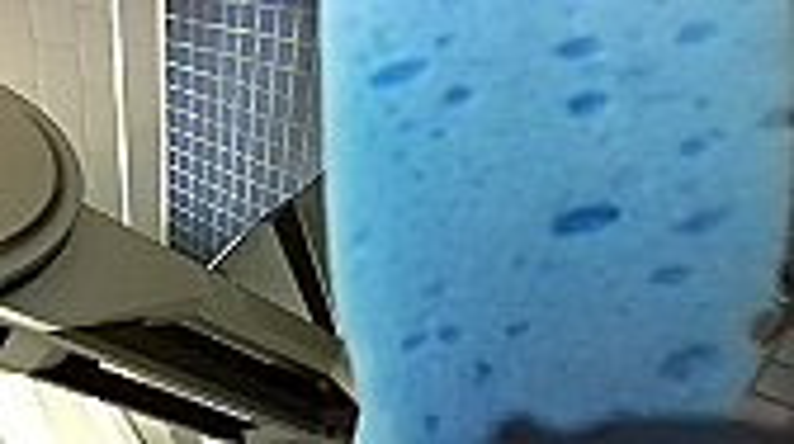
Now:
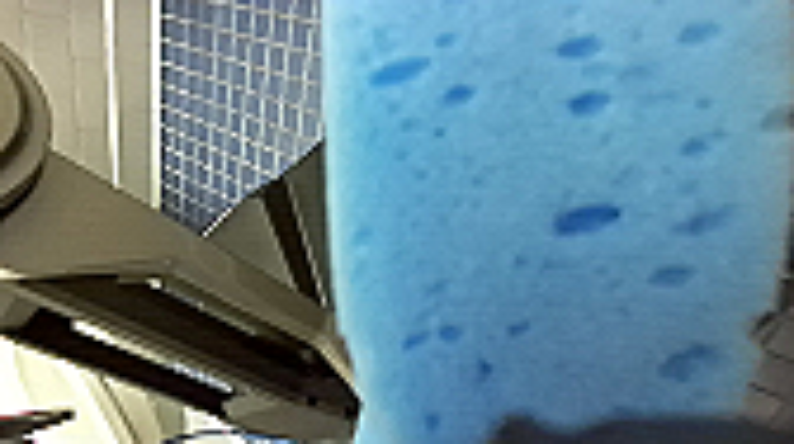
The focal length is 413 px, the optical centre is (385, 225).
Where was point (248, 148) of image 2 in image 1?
[254, 169]
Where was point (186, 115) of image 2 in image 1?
[195, 139]
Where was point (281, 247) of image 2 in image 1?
[291, 271]
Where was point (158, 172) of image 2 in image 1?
[165, 192]
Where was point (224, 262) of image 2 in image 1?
[242, 298]
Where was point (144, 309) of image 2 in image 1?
[167, 349]
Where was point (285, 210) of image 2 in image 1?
[295, 233]
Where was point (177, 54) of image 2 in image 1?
[183, 78]
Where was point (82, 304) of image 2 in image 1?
[108, 347]
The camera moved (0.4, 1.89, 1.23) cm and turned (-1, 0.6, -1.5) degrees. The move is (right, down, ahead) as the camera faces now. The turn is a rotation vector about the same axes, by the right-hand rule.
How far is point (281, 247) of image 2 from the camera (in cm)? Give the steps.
In image 1: (291, 271)
Lens distortion: small
With the camera's turn undone = (291, 271) rotated by (1, -0.6, 1.5) degrees = (286, 261)
Disparity in y = 261 - 247 = 14 px
Pixels from centre = 261 - 225 = 36 px
Depth = (focal length * move down - pixels from centre * move ahead) / disparity = (413 * 1.89 - 36 * 1.23) / 14 = (780.57 - 44.28) / 14 = 736.29 / 14 = 52.6 cm
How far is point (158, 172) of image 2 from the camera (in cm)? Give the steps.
In image 1: (165, 192)
Lens distortion: small
With the camera's turn undone = (165, 192) rotated by (1, -0.6, 1.5) degrees = (160, 179)
Disparity in y = 179 - 172 = 7 px, too small to triangulate
Estimated depth ≈ 115.4 cm
